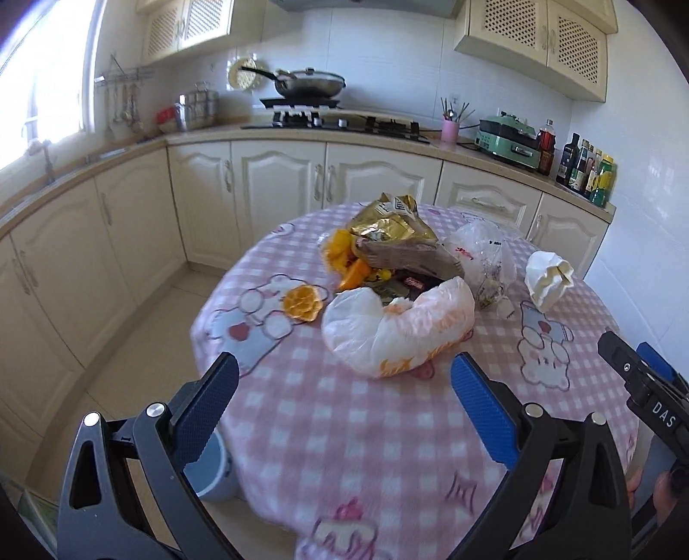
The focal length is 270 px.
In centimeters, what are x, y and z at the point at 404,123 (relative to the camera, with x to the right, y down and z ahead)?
(26.3, -68.9, 100.9)

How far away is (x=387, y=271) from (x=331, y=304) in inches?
3.47

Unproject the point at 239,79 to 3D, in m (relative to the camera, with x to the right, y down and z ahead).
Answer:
(-0.632, -1.205, 1.173)

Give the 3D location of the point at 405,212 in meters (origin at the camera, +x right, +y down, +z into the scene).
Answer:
(0.061, -0.068, 0.255)

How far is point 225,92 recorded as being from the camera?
1237 millimetres

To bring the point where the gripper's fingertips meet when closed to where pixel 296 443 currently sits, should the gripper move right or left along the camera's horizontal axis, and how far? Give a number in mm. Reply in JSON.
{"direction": "left", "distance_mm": 30}

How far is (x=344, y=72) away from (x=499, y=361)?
4.857ft

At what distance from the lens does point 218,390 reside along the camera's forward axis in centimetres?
9.4

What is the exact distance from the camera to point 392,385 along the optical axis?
18.9 centimetres

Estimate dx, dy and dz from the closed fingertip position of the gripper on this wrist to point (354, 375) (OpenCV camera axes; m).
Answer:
(0.008, 0.038, 0.065)

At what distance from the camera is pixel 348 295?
0.204 meters

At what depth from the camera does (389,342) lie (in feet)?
0.599

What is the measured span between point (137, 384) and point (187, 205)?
34.30 inches

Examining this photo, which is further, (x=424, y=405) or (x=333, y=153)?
(x=333, y=153)

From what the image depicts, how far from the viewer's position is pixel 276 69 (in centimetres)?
113.3

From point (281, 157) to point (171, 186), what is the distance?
653 millimetres

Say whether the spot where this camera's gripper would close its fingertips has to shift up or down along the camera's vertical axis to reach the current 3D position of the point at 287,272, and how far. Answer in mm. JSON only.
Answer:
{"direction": "up", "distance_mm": 44}

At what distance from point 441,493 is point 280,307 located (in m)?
0.207

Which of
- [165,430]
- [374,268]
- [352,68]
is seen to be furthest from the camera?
[352,68]

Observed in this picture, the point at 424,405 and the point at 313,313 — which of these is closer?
the point at 424,405

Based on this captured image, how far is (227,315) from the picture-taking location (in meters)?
0.231

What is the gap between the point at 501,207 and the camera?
2.702 ft

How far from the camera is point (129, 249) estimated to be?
2.954ft

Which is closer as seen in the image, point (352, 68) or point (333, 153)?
point (333, 153)

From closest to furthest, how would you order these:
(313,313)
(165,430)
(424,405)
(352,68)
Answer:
(165,430) < (424,405) < (313,313) < (352,68)

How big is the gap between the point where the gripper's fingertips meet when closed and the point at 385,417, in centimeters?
7.7

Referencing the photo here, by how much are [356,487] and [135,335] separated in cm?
132.1
